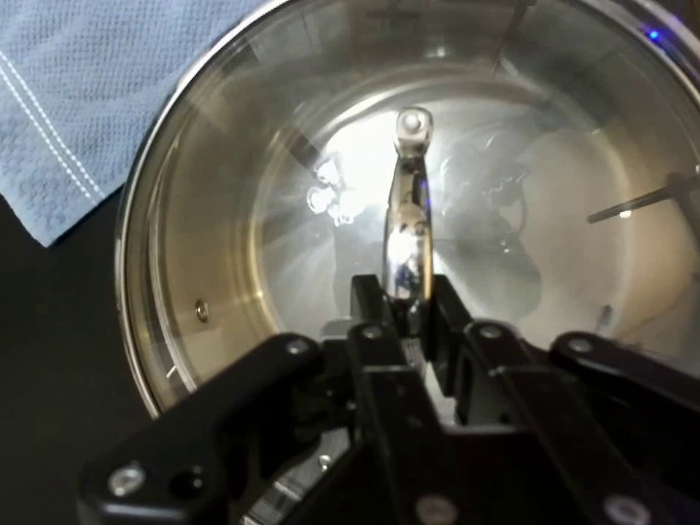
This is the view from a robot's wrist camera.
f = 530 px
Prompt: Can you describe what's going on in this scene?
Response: A black robotic gripper is reaching in from the bottom of the view, with its jaws at a shiny metal handle on a clear glass lid. The lid sits on a round metal pot on a dark surface. A light blue cloth lies beside it.

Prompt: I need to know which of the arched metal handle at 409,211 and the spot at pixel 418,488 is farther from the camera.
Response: The arched metal handle at 409,211 lies farther out.

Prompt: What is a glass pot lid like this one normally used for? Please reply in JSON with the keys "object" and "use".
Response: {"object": "glass pot lid", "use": "covering a pot to keep in heat and steam while letting you see the food"}

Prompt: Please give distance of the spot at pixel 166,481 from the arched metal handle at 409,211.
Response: I get 10.7 centimeters.

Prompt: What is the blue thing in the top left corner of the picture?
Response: It is a piece of light blue cloth with white stitched lines, perhaps a towel or napkin.

